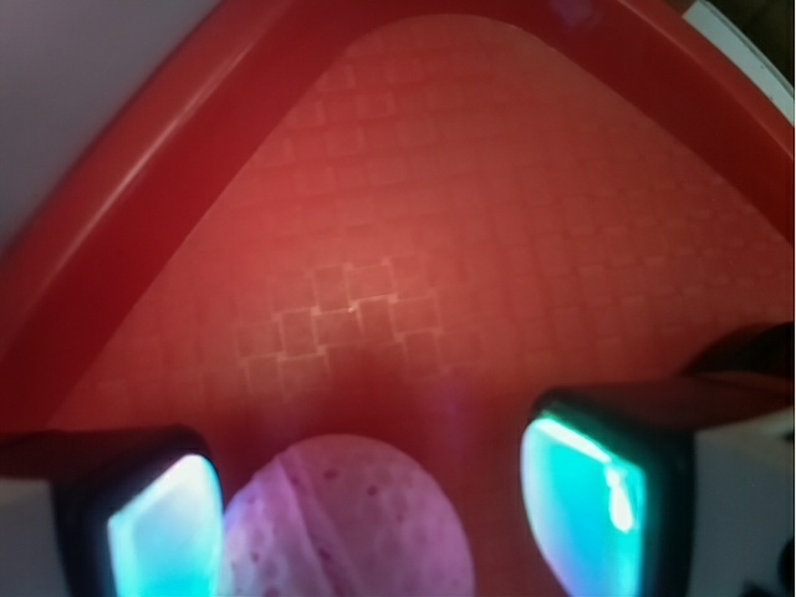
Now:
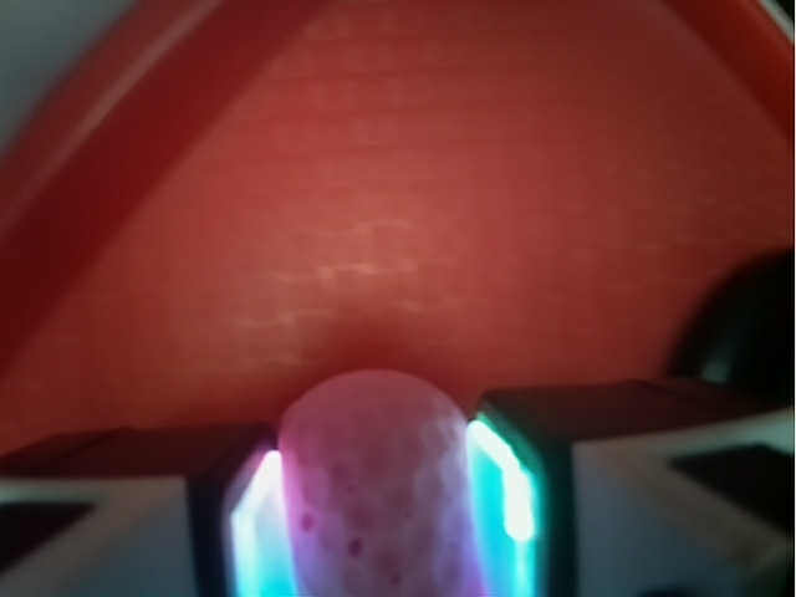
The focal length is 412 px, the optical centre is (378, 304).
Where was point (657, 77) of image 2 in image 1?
[621, 173]
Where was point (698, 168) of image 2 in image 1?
[668, 260]
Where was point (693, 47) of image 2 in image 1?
[657, 134]
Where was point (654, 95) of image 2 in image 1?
[619, 192]
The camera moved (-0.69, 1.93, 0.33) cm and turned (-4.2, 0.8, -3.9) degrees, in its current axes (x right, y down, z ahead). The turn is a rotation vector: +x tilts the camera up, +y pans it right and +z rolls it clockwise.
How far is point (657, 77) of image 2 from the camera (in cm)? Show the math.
Same point in image 1: (621, 173)
Lens distortion: too large to triangulate
Estimated depth ~ 9.1 cm
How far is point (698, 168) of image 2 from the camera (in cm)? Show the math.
Same point in image 1: (668, 260)
Lens distortion: too large to triangulate
Estimated depth ~ 9.1 cm
